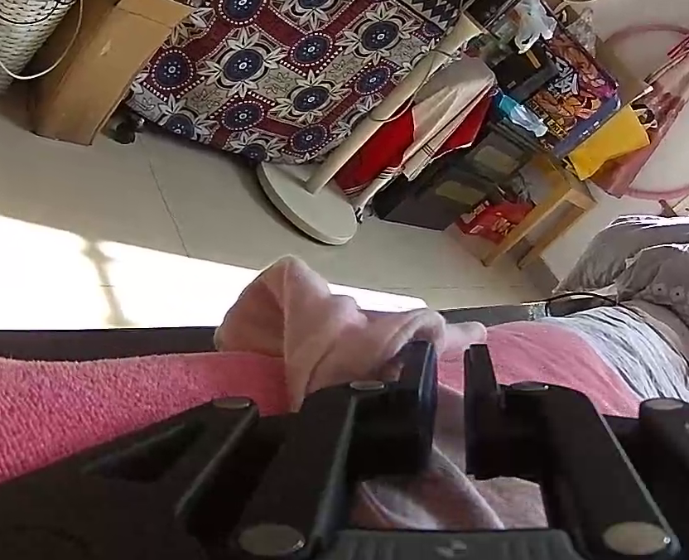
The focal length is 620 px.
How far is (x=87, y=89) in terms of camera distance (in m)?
0.899

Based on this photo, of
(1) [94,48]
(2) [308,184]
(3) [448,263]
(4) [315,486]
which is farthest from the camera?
(3) [448,263]

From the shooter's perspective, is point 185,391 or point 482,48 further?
point 482,48

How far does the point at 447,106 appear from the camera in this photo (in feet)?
4.773

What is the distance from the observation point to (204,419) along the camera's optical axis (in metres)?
0.094

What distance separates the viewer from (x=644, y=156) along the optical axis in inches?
83.92

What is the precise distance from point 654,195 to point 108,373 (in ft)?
7.937

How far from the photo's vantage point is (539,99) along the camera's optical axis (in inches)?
69.69

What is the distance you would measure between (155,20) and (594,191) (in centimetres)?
186.0

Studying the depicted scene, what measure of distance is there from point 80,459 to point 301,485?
0.031 metres

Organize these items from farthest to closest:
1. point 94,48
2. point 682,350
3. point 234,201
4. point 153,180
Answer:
1. point 234,201
2. point 153,180
3. point 94,48
4. point 682,350

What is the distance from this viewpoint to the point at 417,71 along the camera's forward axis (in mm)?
1280

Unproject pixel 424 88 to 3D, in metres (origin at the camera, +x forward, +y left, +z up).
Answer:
(1.436, -0.186, 0.462)

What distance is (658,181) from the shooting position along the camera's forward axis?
214.6 centimetres

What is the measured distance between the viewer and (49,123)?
916 millimetres

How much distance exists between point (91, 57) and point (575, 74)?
1411mm

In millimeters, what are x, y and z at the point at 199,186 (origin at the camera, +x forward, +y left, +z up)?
(1221, 297, 181)

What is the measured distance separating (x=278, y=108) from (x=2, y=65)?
0.615 metres

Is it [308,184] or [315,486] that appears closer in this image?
[315,486]

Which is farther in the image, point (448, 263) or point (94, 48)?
point (448, 263)

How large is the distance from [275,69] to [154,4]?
0.363 meters

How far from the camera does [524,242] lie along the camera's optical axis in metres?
2.310

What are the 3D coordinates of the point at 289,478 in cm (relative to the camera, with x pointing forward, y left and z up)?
(7.7, 0.8, -2.5)
